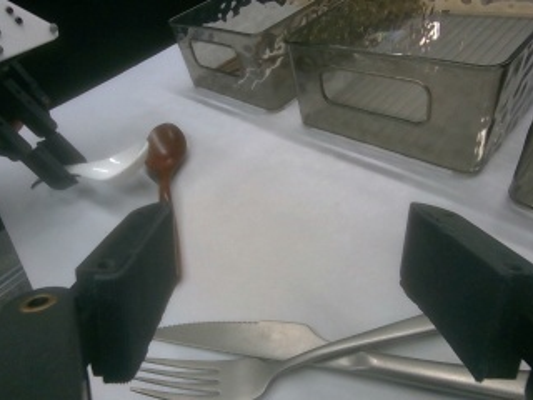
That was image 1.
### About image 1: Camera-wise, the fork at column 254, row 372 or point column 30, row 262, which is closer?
It's the fork at column 254, row 372.

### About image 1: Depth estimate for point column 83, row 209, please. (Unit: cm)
The camera is 30.7 centimetres from point column 83, row 209.

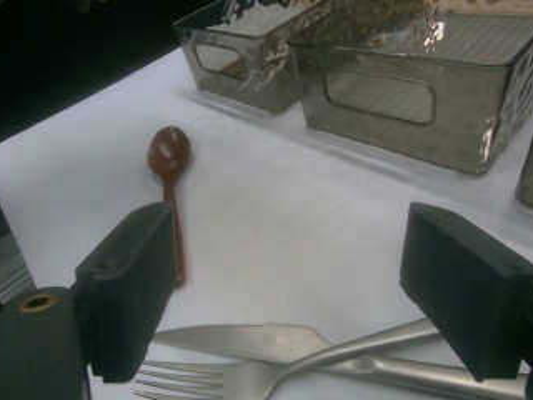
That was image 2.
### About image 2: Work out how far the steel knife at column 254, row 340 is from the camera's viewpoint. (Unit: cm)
About 18.8 centimetres.

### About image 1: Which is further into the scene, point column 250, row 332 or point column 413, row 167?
I think point column 413, row 167.

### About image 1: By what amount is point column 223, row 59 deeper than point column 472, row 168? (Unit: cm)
Roughly 12.0 centimetres.

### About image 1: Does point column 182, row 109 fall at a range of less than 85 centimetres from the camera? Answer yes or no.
Yes.

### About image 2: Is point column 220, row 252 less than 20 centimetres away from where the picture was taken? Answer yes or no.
No.

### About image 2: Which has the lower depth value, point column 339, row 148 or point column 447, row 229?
It's point column 447, row 229.

